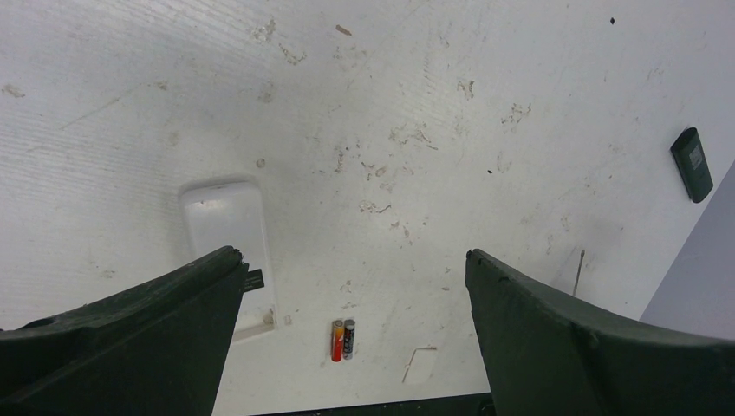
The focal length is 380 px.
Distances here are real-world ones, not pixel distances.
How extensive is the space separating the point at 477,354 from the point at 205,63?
0.450m

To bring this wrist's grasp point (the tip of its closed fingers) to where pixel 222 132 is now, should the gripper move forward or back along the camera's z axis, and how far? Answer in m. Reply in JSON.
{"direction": "forward", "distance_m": 0.102}

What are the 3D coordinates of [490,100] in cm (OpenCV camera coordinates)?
(11.4, -10.2, 34.2)

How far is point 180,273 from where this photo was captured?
0.110 meters

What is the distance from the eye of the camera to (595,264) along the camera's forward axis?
0.535 meters

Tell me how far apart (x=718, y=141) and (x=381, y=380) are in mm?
614

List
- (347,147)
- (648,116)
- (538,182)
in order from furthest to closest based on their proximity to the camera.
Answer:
1. (648,116)
2. (538,182)
3. (347,147)

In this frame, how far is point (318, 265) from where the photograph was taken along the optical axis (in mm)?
326

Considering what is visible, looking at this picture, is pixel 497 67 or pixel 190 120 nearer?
pixel 190 120

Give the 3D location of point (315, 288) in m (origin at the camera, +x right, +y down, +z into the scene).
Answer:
(-0.045, 0.067, 0.333)

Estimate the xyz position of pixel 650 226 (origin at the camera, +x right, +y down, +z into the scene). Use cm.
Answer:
(43.6, 2.1, 56.7)

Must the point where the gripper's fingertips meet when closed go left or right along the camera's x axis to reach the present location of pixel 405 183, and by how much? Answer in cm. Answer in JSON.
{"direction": "right", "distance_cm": 4.0}

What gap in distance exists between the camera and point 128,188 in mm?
239

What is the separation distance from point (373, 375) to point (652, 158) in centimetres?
46.2

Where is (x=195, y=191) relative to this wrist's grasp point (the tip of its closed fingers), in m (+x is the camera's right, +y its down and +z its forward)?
(-0.110, -0.031, 0.103)

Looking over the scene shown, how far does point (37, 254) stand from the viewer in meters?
0.230

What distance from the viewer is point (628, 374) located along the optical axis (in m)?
0.055

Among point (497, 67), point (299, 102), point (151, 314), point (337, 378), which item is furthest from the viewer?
point (337, 378)

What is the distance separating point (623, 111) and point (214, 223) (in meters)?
0.460

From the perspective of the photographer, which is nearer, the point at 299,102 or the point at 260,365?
the point at 299,102

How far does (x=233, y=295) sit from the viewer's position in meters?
0.136

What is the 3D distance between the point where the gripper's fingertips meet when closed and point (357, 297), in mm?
220

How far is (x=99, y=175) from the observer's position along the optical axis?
0.229 meters

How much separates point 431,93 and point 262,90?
0.139 metres

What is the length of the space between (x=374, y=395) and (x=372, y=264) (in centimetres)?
17.6

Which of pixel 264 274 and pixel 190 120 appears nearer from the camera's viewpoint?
pixel 190 120

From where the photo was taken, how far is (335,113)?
11.10 inches
